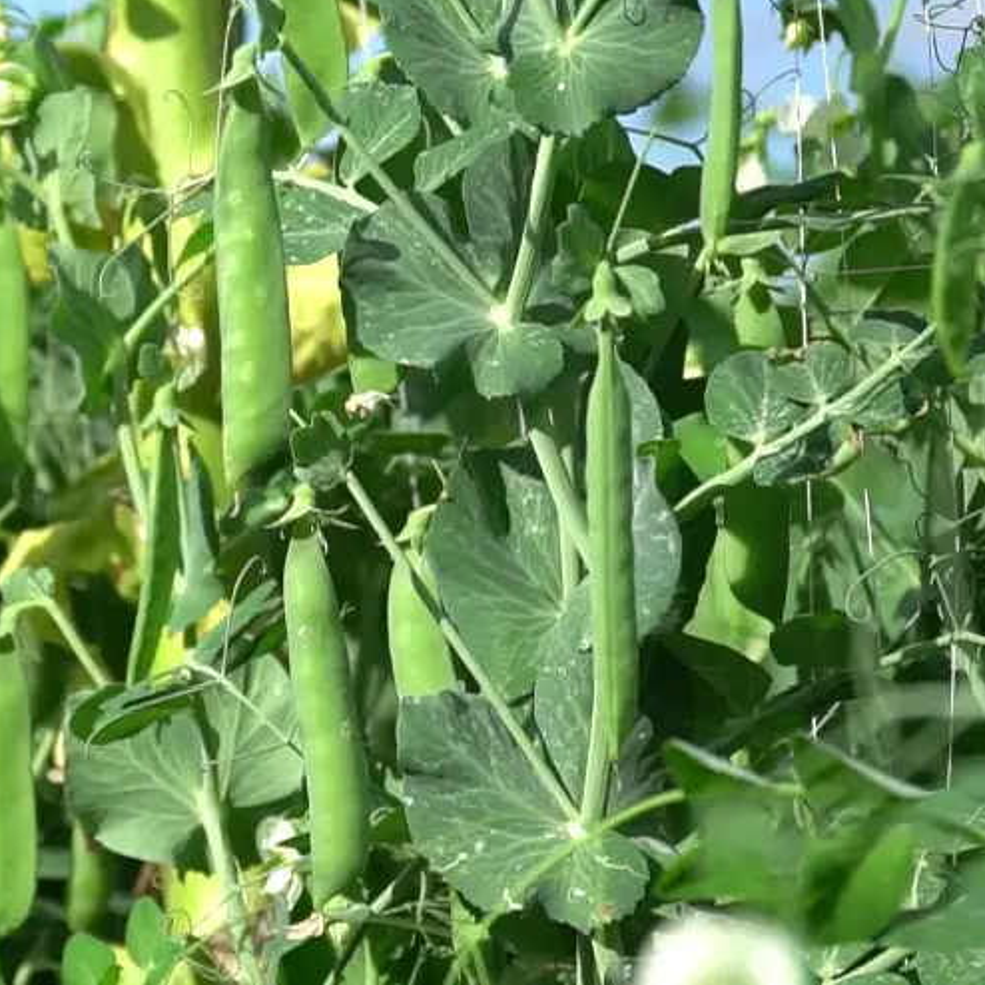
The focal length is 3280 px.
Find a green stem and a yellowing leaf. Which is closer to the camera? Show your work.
Green stem: pixel (461, 649), depth ≈ 60.8 cm
Yellowing leaf: pixel (316, 320), depth ≈ 72.3 cm
Depths: 60.8 < 72.3
Answer: green stem
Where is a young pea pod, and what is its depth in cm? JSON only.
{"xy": [724, 42], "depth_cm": 56.2}
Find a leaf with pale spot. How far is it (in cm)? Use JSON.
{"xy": [505, 820], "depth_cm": 60.6}
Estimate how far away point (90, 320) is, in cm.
68.5
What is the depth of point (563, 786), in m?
0.608
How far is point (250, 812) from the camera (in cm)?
71.5
